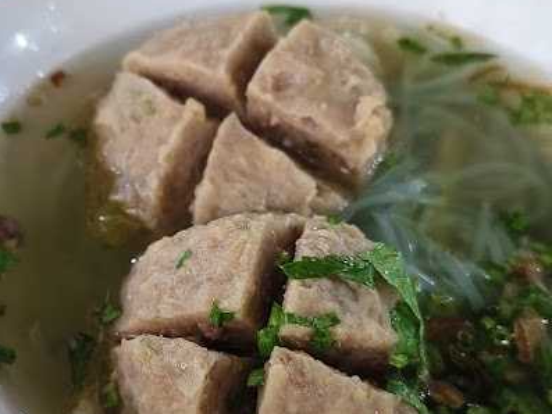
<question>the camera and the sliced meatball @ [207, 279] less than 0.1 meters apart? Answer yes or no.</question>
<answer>No.</answer>
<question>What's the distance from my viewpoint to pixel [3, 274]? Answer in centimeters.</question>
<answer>Close to 27.3 centimeters.</answer>
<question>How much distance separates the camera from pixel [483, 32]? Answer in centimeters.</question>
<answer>31.3 centimeters or so.</answer>
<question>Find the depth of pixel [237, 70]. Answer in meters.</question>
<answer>Roughly 0.301 meters from the viewpoint.</answer>
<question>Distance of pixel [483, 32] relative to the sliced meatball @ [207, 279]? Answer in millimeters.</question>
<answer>About 112 millimeters.</answer>
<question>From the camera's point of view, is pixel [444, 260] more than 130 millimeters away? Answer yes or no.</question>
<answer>Yes.</answer>
